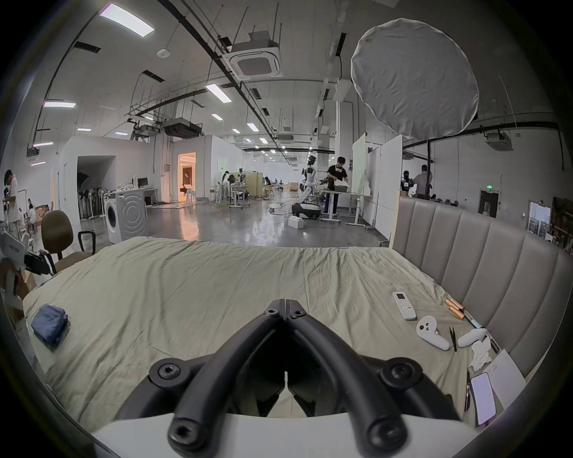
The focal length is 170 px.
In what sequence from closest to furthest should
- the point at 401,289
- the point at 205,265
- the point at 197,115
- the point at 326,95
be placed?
1. the point at 401,289
2. the point at 205,265
3. the point at 326,95
4. the point at 197,115

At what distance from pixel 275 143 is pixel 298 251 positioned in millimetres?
6998

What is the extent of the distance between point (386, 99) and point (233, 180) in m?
6.04

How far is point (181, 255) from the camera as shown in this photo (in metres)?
0.78

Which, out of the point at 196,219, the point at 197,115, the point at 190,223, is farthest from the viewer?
the point at 197,115

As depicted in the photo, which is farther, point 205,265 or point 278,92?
point 278,92

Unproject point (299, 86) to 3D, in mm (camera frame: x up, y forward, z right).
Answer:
(5383, 4901, 463)

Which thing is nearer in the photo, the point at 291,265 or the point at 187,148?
the point at 291,265

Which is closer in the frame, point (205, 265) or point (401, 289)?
point (401, 289)

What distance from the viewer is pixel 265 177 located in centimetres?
683.3

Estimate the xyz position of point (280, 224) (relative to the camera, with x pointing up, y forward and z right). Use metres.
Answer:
(0.092, 3.516, -0.130)

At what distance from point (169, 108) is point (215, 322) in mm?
8291

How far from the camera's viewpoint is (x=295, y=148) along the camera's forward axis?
6.73 meters

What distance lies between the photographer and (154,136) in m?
5.13

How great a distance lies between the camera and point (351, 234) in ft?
9.70

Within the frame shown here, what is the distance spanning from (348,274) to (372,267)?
0.15 meters

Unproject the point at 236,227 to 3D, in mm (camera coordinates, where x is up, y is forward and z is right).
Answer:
(47, 3299, -1004)

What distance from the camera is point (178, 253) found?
31.88 inches

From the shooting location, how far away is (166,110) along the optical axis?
467.6 centimetres

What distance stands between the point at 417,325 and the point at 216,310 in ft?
2.00

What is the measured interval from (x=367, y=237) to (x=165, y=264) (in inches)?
115.04

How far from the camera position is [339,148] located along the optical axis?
17.118 ft

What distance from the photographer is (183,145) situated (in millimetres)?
6020
